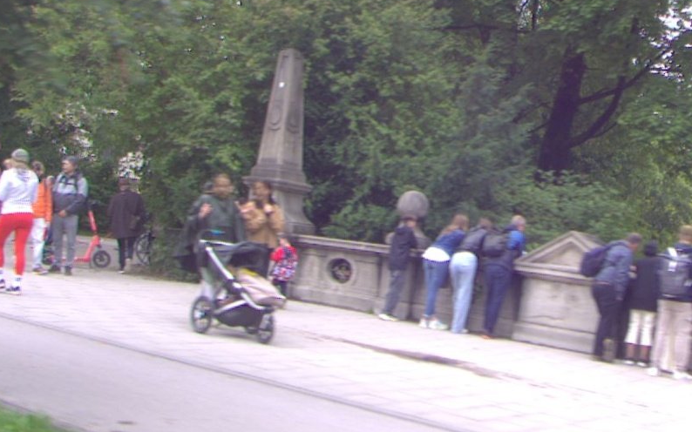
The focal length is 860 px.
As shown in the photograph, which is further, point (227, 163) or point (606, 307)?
point (227, 163)

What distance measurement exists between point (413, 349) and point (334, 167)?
6302mm

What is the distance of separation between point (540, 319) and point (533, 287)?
44cm

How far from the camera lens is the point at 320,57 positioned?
15.5m

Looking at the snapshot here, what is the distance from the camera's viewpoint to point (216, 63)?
16.5 metres

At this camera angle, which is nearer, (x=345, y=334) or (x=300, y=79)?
(x=345, y=334)

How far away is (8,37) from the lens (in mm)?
6232

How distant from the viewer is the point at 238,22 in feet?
51.2

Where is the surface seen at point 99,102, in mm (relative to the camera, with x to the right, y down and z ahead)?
(-4237, -1912, 16180)

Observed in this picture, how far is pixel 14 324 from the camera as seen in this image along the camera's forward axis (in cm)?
892

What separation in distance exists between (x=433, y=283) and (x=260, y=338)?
3734mm

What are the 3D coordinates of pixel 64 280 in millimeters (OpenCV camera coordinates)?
(-4398, 1005, 14615)

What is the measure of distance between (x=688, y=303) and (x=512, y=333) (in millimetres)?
3031

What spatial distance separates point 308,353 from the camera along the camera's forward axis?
8.84 meters

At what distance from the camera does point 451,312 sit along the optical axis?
41.5 feet

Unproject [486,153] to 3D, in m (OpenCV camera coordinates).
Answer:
(2.25, -0.95, 13.57)

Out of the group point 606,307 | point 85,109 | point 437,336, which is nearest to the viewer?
point 606,307

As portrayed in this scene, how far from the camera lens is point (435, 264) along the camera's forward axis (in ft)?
40.0

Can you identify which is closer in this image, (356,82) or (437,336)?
(437,336)

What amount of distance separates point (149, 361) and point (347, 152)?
8.19 metres

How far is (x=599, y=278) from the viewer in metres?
10.5

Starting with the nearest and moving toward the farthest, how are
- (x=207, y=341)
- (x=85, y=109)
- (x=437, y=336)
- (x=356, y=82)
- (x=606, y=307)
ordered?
(x=207, y=341) < (x=606, y=307) < (x=437, y=336) < (x=356, y=82) < (x=85, y=109)

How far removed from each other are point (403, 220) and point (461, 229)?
6.24 ft
